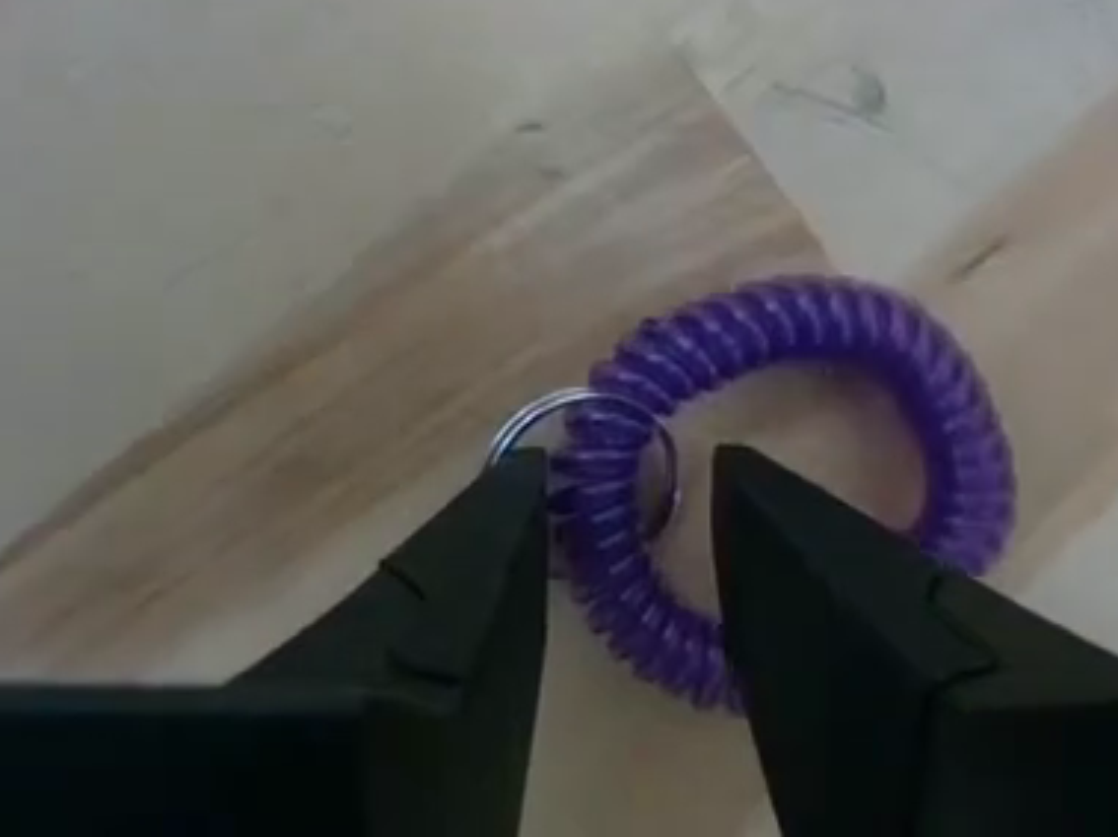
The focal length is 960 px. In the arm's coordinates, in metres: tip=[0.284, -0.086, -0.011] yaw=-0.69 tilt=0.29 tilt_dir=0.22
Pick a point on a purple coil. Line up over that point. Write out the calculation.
Purple coil: at (826, 320)
Spot straight below the gripper: (637, 480)
Offset right in the picture ≈ 0.022 m
Offset up in the picture ≈ 0.018 m
Picture right, in the arm's axes = (cos(yaw), sin(yaw)) = (cos(-0.69), sin(-0.69)) = (0.771, -0.637)
Picture up, in the arm's axes = (-sin(yaw), cos(yaw)) = (0.637, 0.771)
Move = offset right × picture right + offset up × picture up = 0.022 × (0.771, -0.637) + 0.018 × (0.637, 0.771) = (0.028, 0.000) m
Goal = tip + move = (0.284, -0.086) + (0.028, 0.000) = (0.312, -0.086) m
Distance to move = √(0.028² + 0.000²) = 0.028 m
Lined up already (within 0.02 m)? 0.028 ≥ 0.02, so no
